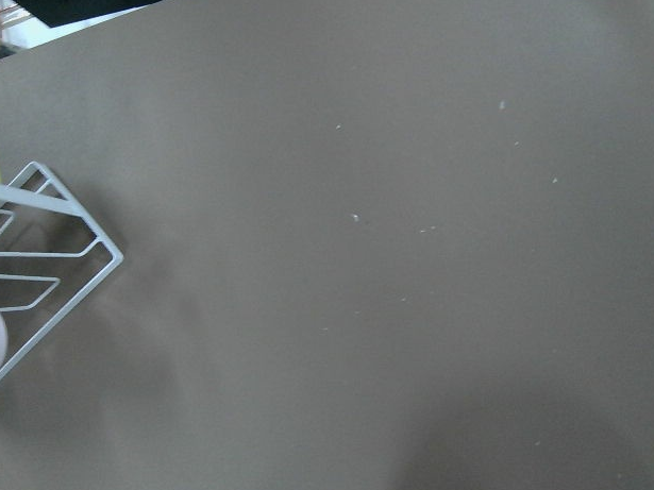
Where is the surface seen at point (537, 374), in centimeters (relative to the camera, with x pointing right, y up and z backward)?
(17.8, -11.0, -41.9)

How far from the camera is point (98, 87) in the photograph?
1.601 feet

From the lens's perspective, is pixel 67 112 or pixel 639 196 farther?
pixel 67 112

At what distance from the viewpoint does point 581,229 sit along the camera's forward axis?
42.3 centimetres

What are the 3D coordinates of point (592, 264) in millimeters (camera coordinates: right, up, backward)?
(226, -16, -420)

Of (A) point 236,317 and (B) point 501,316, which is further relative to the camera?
(A) point 236,317

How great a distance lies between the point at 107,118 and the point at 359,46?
0.25 metres

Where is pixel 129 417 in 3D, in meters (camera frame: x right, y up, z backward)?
(-0.184, -0.160, -0.459)

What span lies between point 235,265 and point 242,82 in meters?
0.17

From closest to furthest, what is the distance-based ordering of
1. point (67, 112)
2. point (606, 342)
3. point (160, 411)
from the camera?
point (606, 342) < point (160, 411) < point (67, 112)

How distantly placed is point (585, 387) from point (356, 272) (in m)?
0.21

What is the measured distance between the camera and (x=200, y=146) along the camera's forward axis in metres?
0.47

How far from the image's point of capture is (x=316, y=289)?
1.466 ft

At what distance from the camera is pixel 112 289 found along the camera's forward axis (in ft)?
1.54

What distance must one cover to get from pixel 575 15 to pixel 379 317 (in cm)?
32.0

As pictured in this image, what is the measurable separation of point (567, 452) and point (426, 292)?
0.17 m

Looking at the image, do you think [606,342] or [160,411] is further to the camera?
[160,411]

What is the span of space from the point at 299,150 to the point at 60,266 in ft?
0.84

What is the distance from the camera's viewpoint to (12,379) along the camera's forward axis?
477 millimetres

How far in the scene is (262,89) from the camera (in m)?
0.47

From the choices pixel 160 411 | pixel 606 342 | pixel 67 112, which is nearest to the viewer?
pixel 606 342

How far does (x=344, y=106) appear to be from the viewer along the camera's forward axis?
45.6cm

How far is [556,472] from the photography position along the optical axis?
0.41 meters
